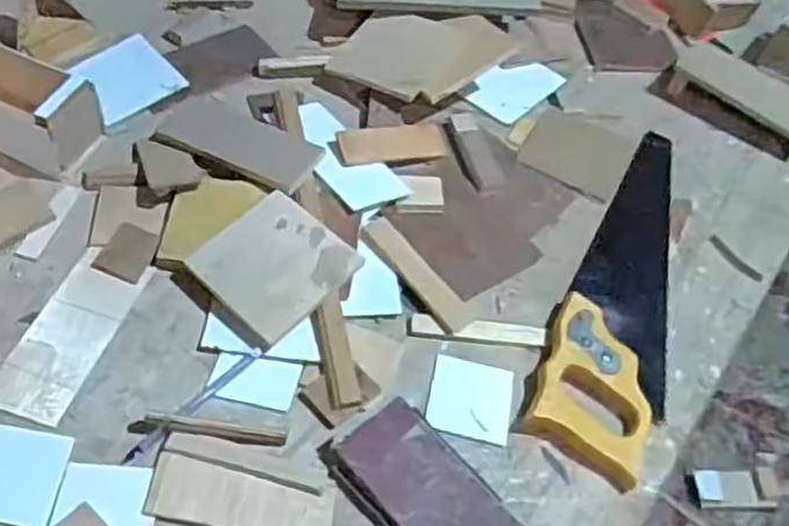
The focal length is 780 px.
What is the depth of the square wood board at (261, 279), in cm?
69.3
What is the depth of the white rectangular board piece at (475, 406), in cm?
65.3
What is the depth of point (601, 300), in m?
0.71
